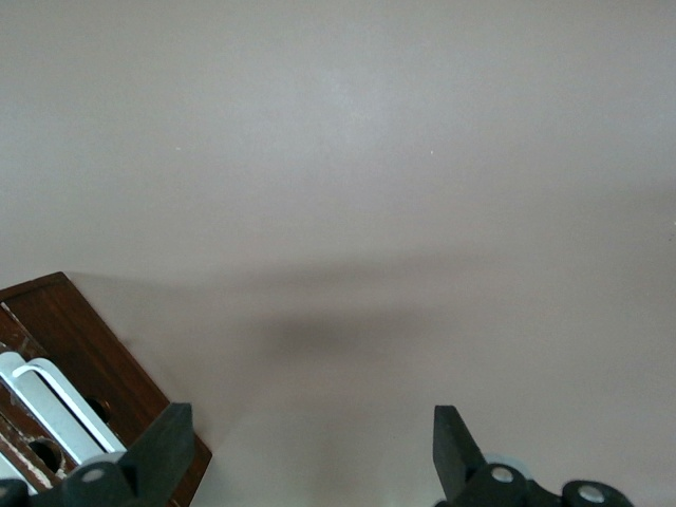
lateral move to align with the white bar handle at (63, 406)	Left: 11.2 inches
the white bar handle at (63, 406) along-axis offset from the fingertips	10.0 inches
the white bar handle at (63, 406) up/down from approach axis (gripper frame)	Down: 5.9 inches
